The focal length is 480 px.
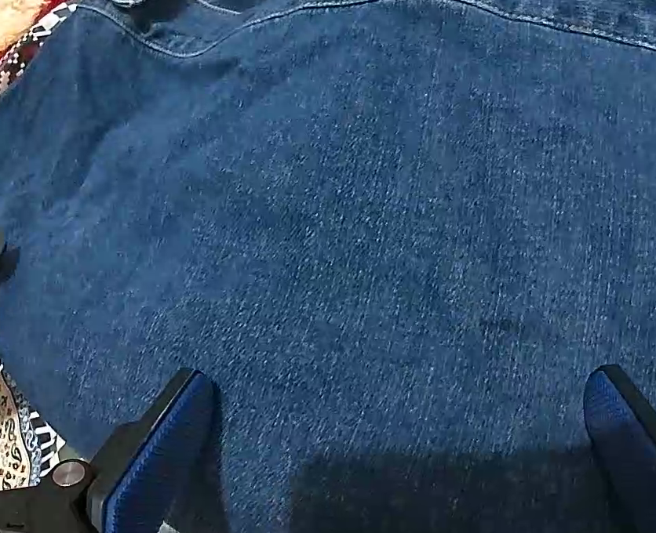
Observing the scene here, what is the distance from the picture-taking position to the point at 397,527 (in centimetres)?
9.7

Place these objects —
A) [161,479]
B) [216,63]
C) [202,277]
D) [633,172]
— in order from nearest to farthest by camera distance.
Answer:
[161,479]
[633,172]
[202,277]
[216,63]

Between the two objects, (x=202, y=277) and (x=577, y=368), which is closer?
(x=577, y=368)

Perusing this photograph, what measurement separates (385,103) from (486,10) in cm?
4.8

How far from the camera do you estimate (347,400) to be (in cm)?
11.3

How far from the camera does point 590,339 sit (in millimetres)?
102

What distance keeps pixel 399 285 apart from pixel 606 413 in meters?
0.059

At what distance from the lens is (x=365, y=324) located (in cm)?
12.0

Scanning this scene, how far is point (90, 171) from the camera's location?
0.196m

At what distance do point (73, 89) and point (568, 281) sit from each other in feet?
0.827

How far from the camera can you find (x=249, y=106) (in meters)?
0.162

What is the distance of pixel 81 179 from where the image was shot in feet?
0.649

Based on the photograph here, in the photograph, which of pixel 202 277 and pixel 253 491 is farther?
pixel 202 277

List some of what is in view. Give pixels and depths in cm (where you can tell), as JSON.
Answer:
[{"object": "red plush toy", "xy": [0, 3]}, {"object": "blue denim jacket", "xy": [457, 207], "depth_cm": 12.5}]

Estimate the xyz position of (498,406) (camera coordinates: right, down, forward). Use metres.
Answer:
(0.038, 0.033, 0.102)

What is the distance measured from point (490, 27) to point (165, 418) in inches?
5.66

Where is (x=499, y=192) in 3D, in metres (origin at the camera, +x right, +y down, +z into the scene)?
(0.046, -0.020, 0.123)

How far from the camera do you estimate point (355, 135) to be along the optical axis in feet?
0.461
